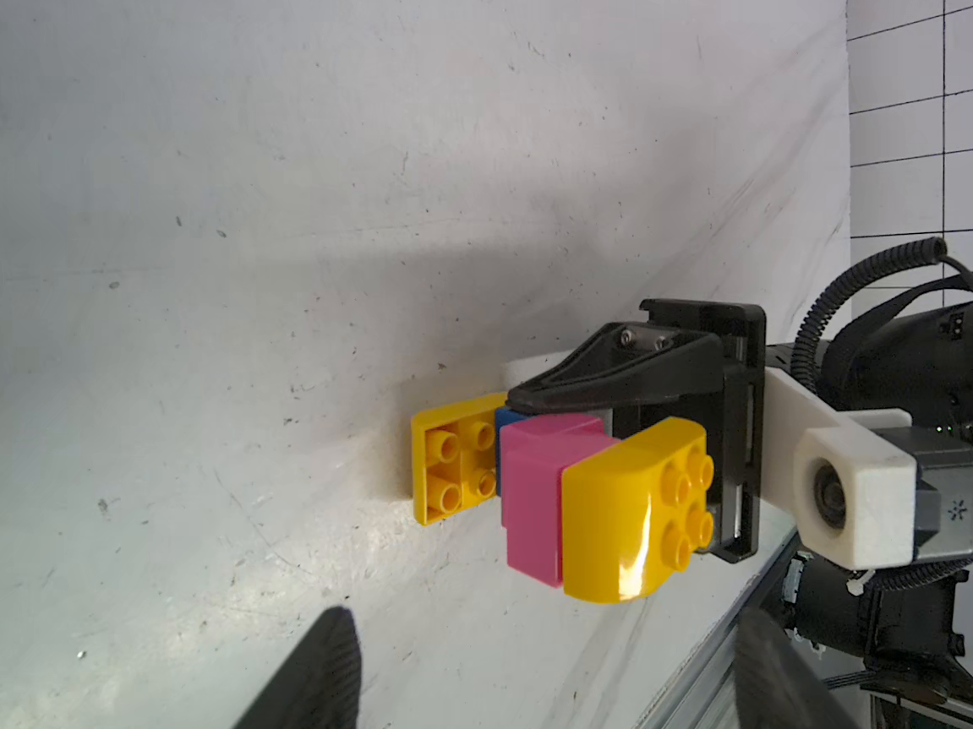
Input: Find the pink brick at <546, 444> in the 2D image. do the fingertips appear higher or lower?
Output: Lower
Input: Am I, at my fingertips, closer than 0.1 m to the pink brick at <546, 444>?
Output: Yes
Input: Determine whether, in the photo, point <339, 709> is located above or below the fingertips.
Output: Below
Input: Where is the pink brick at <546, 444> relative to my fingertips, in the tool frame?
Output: 0.002 m left, then 0.020 m down, then 0.072 m forward
